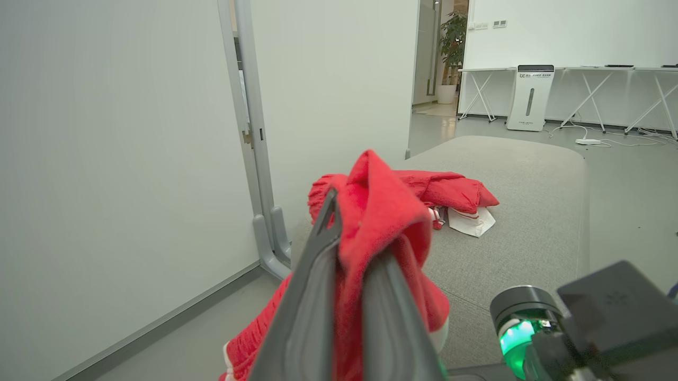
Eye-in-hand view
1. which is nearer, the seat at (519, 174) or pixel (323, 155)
seat at (519, 174)
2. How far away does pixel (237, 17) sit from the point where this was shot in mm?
631
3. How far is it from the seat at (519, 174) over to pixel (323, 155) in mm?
622
